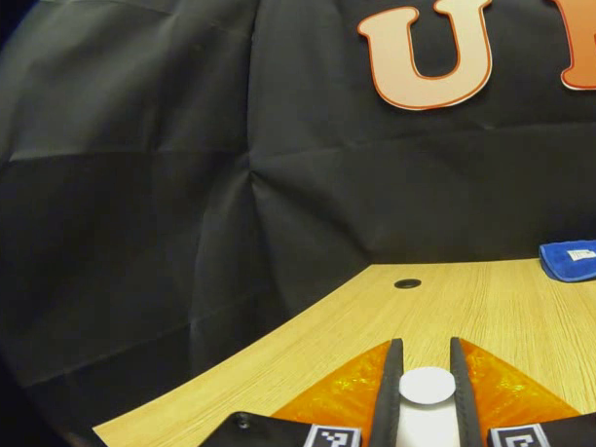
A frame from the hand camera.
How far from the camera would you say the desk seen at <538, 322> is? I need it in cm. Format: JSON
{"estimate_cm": 31.4}

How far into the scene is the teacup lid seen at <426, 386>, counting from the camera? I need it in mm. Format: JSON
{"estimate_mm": 100}

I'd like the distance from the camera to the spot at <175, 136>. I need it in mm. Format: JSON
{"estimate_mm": 581}

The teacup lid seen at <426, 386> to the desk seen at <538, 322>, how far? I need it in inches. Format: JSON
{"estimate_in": 14.0}

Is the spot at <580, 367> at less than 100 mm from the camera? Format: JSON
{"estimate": false}

